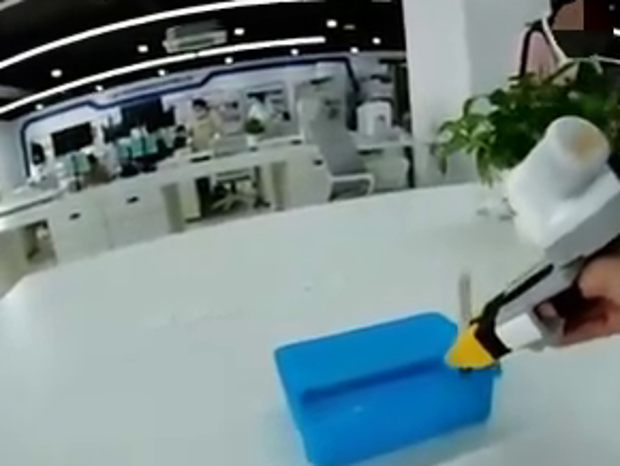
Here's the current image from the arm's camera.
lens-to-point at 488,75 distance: 3.06 metres
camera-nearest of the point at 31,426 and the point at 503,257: the point at 31,426
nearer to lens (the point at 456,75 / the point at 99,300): the point at 99,300
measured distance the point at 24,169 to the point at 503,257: 6.39 metres
